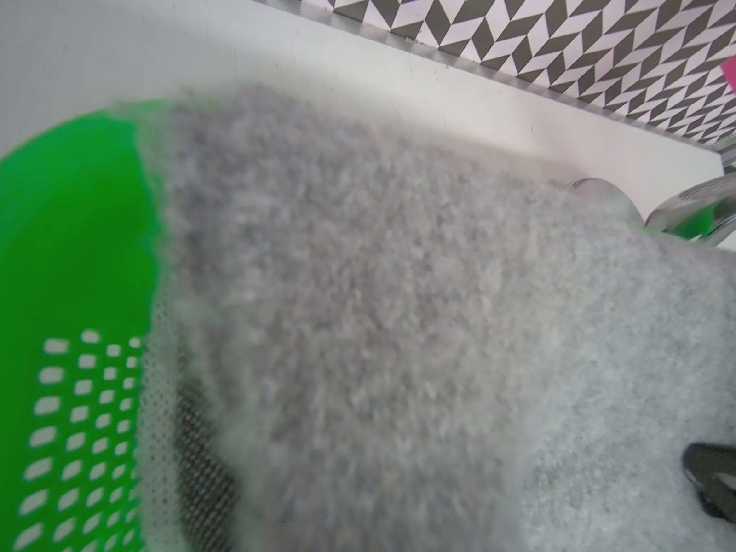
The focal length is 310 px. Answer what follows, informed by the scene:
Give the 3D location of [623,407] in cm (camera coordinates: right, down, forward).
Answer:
(11.7, 5.7, 13.9)

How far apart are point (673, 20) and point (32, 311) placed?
500mm

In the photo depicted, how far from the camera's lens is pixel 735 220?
0.226 meters

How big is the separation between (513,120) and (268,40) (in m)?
0.245

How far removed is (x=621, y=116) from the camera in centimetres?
41.9

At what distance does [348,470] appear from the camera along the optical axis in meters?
0.068

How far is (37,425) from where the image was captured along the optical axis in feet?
0.249

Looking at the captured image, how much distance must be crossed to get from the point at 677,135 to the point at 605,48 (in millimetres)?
284

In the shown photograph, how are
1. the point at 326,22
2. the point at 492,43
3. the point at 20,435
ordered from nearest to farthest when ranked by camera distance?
the point at 20,435 < the point at 326,22 < the point at 492,43

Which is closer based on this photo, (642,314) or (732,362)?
(642,314)

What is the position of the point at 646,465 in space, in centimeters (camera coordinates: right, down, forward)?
(14.0, 8.9, 15.1)

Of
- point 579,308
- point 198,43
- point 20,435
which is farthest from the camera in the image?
point 198,43

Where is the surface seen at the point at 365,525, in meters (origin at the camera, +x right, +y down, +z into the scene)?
(0.000, 0.050, 0.066)

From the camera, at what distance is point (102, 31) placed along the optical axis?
18.8 centimetres

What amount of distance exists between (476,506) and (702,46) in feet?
1.659

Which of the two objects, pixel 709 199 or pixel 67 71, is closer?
pixel 67 71

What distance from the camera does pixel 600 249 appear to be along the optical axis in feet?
0.389

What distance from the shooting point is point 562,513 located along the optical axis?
0.126 m

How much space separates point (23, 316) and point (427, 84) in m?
0.306

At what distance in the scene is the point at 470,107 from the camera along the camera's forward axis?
302 mm

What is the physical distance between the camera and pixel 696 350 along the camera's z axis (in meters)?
0.153

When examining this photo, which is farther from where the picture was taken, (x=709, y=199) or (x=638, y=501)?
(x=709, y=199)

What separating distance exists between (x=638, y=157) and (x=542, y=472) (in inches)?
19.39
